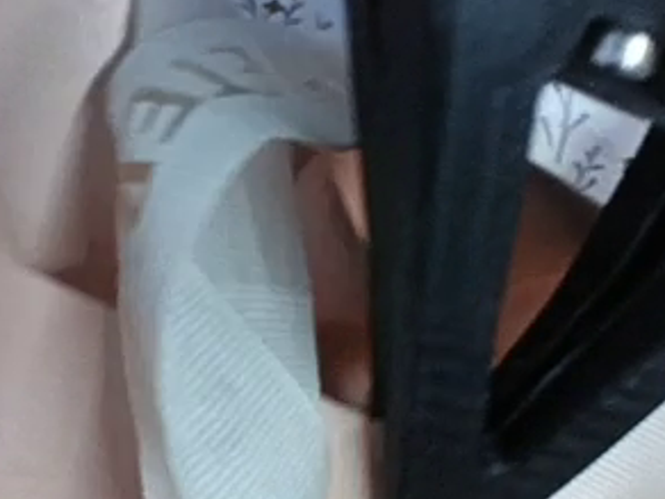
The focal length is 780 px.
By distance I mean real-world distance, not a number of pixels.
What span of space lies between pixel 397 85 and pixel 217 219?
0.106 feet

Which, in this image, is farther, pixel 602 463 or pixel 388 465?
pixel 602 463

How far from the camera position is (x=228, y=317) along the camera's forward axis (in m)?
0.088

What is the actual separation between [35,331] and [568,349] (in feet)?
0.231

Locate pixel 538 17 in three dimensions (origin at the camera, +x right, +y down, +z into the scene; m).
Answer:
(0.015, -0.017, 0.055)

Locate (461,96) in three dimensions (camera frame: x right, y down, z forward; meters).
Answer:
(0.010, -0.012, 0.061)

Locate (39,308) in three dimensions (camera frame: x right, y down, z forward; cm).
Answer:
(-4.1, 0.8, 10.2)

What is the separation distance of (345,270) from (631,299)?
0.142 feet

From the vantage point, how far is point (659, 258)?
0.088 metres

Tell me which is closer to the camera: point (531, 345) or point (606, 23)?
point (606, 23)

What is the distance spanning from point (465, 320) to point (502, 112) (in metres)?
0.023

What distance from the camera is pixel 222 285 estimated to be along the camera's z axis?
8.8 centimetres

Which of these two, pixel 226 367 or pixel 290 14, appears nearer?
pixel 226 367

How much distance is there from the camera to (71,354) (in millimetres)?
101

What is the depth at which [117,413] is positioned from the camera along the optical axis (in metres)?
0.099

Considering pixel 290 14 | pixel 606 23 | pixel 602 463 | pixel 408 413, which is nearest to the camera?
pixel 606 23

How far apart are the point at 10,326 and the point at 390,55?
6.6cm

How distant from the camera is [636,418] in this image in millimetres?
87

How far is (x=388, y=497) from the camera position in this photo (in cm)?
9.5

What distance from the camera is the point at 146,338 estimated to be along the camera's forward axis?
0.083 meters

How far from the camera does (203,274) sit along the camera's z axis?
3.43 inches

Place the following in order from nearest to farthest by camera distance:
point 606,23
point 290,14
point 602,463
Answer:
point 606,23
point 602,463
point 290,14
